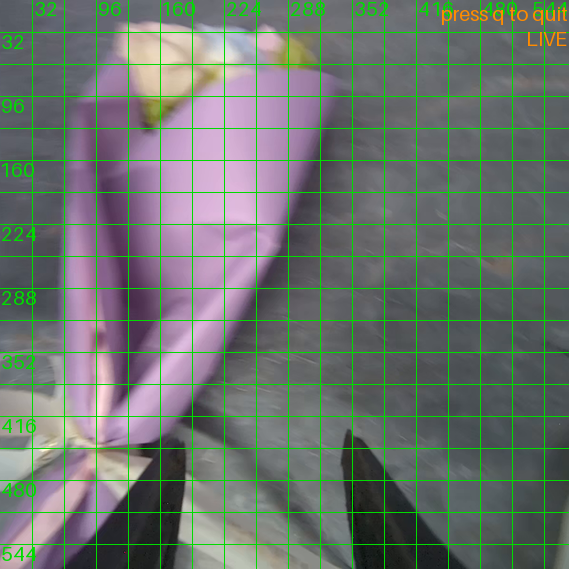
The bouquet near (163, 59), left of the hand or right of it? Left.
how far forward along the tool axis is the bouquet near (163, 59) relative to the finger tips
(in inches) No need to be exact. 8 in.
